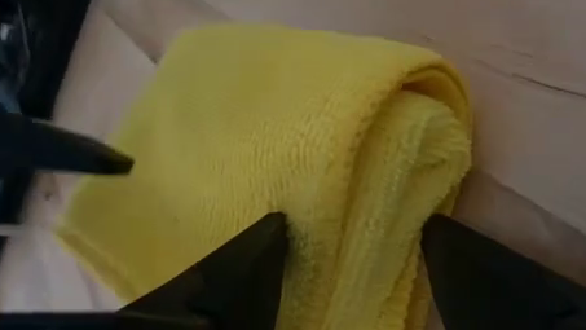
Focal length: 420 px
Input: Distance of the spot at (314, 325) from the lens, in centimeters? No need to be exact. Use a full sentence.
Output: The spot at (314, 325) lies at roughly 10 cm from the camera.
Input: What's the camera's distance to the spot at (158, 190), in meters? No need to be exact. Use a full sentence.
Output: The camera sees the spot at (158, 190) at a depth of 0.13 m.
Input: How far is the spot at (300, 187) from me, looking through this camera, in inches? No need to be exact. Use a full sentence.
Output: The spot at (300, 187) lies at roughly 4 in from the camera.
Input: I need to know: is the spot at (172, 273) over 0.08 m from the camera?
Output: Yes
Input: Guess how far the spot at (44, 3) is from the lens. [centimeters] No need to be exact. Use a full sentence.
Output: The spot at (44, 3) lies at roughly 34 cm from the camera.
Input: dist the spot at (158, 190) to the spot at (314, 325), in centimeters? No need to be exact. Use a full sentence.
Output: Measured in 3D, the distance from the spot at (158, 190) to the spot at (314, 325) is 6 cm.
